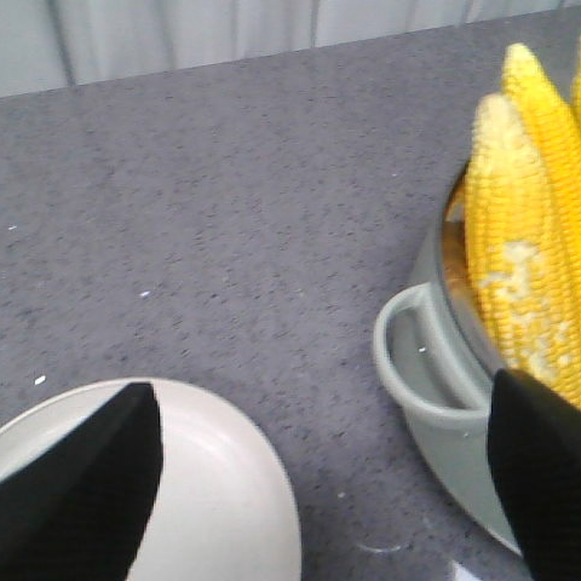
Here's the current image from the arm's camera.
Decreasing the gripper's distance from the pot at pixel column 438, row 366 requires a lateral move to the right.
Gripper direction (vertical, image) to get away from the white plate at pixel column 223, row 523: up.
The way the pot at pixel column 438, row 366 must go, vertically in the frame, to land at the white plate at pixel column 223, row 523 is down.
The gripper backs away from the white plate at pixel column 223, row 523 by moving to the right.
The vertical direction in the picture that takes the pot at pixel column 438, row 366 to the corn is up.
